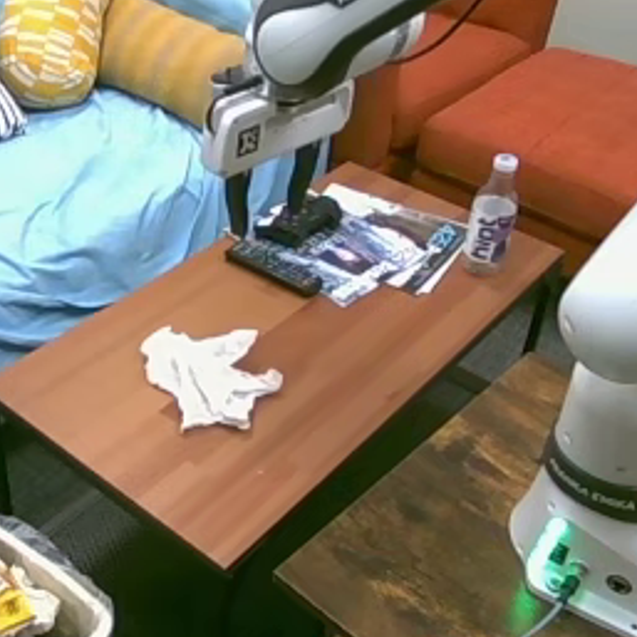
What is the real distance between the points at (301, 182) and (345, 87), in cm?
11.9
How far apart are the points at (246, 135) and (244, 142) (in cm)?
0.8
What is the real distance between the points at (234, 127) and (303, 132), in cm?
11.4
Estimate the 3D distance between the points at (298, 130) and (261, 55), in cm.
20.7
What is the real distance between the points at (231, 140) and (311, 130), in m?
0.124
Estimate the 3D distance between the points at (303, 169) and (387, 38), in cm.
25.6
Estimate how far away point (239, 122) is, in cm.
99.5
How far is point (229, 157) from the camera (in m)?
1.011
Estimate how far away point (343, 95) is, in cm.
108.6
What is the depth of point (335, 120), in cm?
110.2
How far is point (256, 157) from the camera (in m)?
1.040
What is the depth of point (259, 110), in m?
1.006
